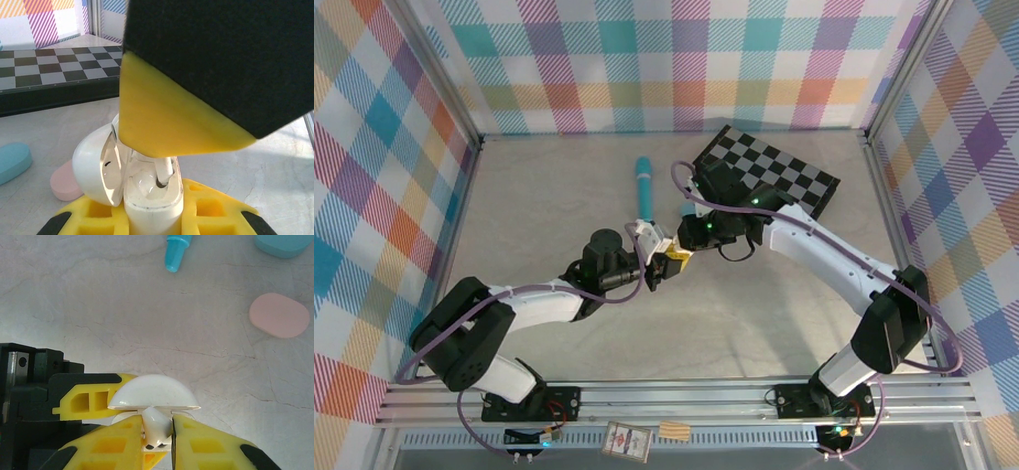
- Which is nearer in depth, the open lid located at (153, 392) or the light blue oval case located at (282, 245)?
- The open lid is nearer the lens.
- Is the pink oval case located at (278, 314) out past 12 inches from the camera?
- nope
- what's the real distance the white earbud located at (157, 426) to the point at (25, 266)
(in inches)
- Estimated: 17.8 inches.
